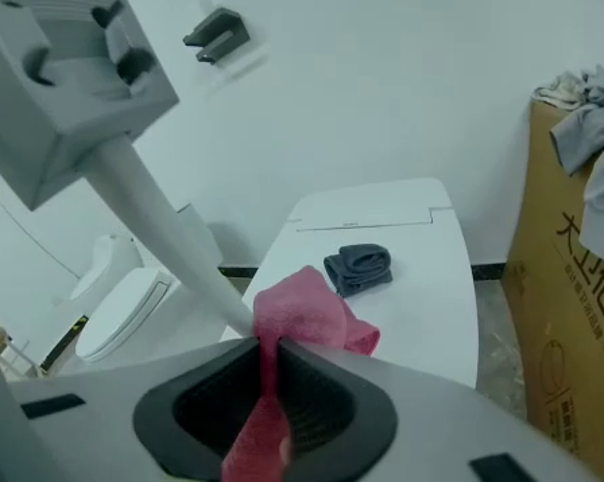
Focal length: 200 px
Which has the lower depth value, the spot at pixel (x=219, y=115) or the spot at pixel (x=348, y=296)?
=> The spot at pixel (x=348, y=296) is closer.
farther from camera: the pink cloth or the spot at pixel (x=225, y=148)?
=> The more distant is the spot at pixel (x=225, y=148).
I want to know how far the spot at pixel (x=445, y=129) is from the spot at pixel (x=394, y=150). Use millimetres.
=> About 153 mm, straight-line.
